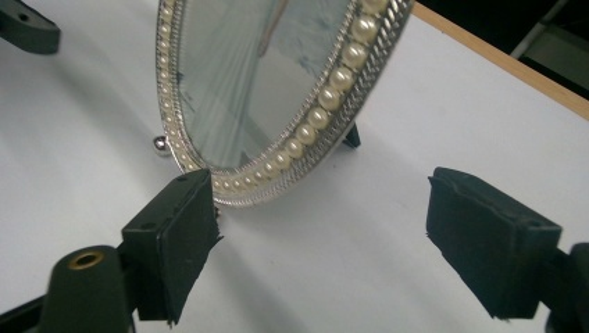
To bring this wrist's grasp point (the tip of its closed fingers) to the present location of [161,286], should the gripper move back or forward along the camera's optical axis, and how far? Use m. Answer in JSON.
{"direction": "back", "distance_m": 0.048}

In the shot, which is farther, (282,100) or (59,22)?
(59,22)

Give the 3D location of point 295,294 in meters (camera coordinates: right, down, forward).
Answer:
(0.001, 0.064, 0.150)

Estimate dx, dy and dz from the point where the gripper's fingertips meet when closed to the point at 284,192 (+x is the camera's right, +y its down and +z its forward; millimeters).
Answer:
(-13, 4, 10)

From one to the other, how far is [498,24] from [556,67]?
32.0cm

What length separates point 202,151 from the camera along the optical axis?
15.7cm

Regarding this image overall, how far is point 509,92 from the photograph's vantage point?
0.312 meters

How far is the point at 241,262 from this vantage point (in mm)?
154

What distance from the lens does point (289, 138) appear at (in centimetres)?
11.2

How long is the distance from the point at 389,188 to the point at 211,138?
0.121m

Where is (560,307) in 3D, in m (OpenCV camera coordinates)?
(0.055, 0.029, 0.062)

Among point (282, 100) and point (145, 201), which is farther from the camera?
point (145, 201)

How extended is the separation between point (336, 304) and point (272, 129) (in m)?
0.094

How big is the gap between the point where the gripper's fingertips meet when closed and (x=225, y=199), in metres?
0.054

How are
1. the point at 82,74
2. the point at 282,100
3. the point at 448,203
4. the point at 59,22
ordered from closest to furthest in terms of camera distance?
the point at 448,203
the point at 282,100
the point at 82,74
the point at 59,22

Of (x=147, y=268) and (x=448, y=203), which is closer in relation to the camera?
(x=147, y=268)

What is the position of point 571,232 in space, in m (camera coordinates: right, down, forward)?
(0.197, 0.047, 0.213)

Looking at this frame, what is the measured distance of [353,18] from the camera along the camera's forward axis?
93 millimetres

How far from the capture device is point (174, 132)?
16.5 centimetres

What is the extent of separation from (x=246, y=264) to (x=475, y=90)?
28.1 cm

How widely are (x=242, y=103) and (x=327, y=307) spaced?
0.107 m

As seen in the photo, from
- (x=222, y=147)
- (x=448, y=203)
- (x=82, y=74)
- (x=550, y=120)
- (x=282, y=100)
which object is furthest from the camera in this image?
(x=550, y=120)

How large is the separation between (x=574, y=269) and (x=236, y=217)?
0.459 ft

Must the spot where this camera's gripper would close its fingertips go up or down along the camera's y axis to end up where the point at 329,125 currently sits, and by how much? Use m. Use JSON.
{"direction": "up", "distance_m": 0.020}

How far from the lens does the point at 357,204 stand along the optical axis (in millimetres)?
190

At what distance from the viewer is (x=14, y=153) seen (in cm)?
16.6

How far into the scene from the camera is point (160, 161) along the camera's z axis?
18.1cm
